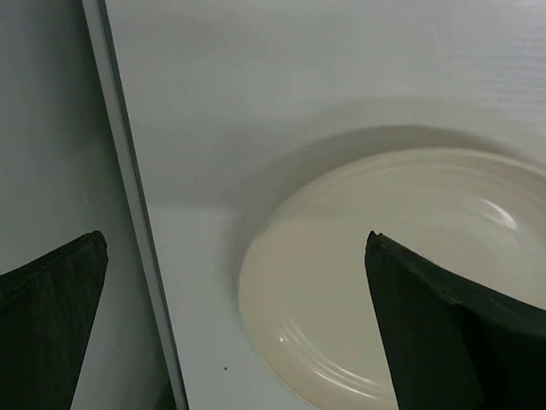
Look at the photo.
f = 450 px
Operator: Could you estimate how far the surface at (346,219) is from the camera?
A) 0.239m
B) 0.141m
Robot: A
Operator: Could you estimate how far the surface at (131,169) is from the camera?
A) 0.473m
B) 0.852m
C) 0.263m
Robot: C
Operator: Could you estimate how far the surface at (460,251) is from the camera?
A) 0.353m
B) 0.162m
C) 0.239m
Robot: C
